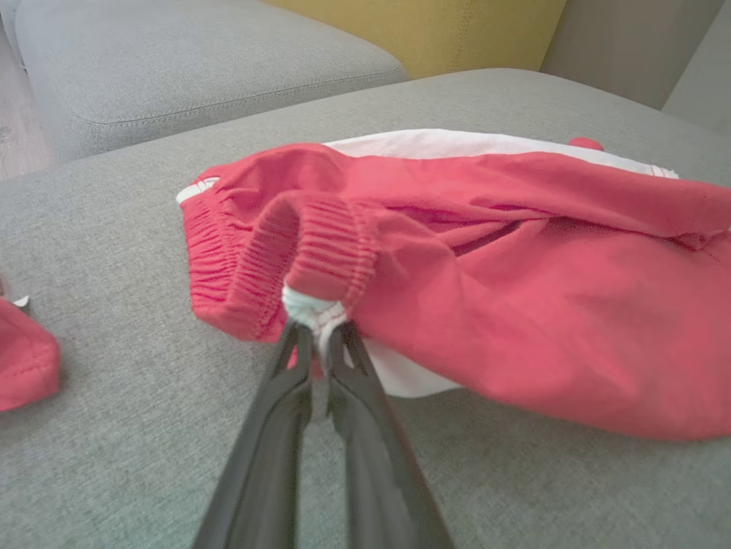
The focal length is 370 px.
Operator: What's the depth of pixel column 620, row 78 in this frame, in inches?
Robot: 30.3 inches
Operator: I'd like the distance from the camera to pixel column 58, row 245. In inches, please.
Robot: 7.0 inches
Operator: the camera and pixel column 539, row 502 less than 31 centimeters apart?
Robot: yes
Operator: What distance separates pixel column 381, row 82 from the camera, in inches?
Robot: 24.8 inches
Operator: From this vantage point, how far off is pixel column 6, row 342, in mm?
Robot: 113 millimeters
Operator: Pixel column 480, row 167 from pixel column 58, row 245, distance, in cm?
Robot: 23.0 centimeters
